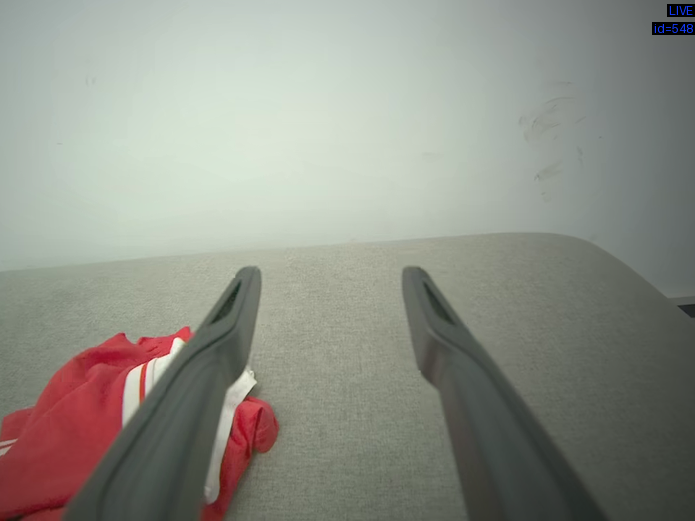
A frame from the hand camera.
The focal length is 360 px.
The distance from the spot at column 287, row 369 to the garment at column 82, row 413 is 0.145m.
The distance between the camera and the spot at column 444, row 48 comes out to 0.528m.
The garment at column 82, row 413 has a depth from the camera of 0.198m.
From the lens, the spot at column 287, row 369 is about 0.296m away.
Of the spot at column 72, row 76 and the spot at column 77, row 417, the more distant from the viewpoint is the spot at column 72, row 76.
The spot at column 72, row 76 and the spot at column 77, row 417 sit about 0.596m from each other.
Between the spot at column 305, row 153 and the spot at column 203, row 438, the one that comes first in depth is the spot at column 203, row 438.
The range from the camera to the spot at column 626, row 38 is 0.522m.
